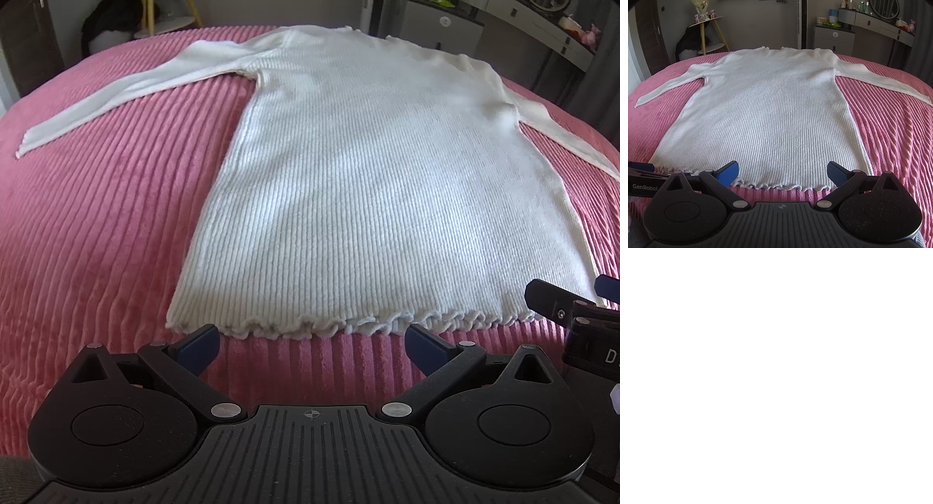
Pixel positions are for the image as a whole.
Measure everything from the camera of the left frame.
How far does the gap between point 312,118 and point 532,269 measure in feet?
0.843

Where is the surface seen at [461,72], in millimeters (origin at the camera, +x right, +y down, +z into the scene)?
(269, -329, 386)

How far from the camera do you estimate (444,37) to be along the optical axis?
0.976 meters

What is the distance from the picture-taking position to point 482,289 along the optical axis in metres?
0.198

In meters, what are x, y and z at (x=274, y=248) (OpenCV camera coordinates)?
(-0.024, -0.006, 0.194)

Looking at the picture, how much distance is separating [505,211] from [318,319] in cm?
21.3

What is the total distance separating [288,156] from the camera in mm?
235

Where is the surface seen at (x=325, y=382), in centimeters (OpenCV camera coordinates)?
(0.9, 7.4, 16.0)

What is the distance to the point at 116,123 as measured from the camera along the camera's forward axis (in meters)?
0.268

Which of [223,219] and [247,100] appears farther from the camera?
[247,100]

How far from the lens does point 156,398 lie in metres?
0.061

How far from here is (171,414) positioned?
56 mm

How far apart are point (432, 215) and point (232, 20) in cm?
196.5

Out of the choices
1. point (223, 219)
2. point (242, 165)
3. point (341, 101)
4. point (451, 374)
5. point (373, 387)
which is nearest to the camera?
point (451, 374)

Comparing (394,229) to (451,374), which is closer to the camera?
(451,374)

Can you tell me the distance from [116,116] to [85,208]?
15.0 cm

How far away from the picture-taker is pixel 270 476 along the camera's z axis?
0.138ft

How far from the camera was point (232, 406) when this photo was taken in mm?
64

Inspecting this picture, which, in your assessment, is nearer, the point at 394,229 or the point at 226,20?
the point at 394,229

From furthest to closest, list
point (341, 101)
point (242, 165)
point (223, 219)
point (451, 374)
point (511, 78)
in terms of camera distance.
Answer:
point (511, 78) → point (341, 101) → point (242, 165) → point (223, 219) → point (451, 374)

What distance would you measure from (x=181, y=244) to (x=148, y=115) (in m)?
0.197

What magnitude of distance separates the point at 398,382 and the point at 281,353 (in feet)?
0.249

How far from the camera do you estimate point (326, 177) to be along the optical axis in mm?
227
